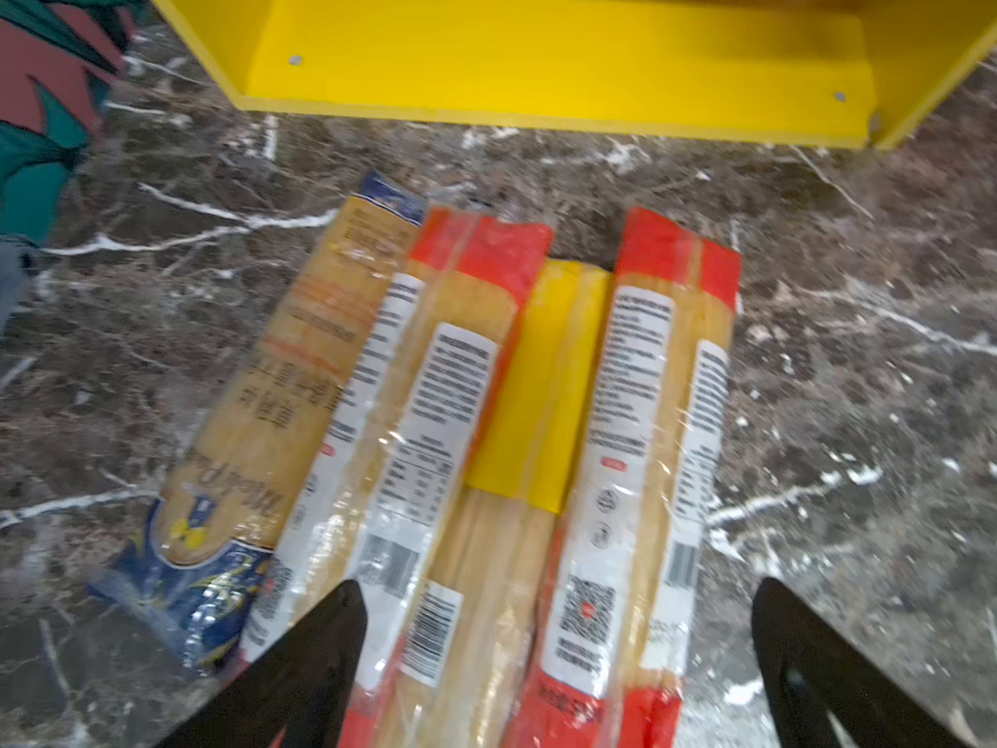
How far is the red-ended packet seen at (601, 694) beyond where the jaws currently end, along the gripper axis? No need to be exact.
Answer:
41mm
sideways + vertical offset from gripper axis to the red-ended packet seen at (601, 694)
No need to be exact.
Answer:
Right by 20mm; down by 118mm
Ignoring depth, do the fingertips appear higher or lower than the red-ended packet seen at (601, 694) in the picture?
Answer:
Higher
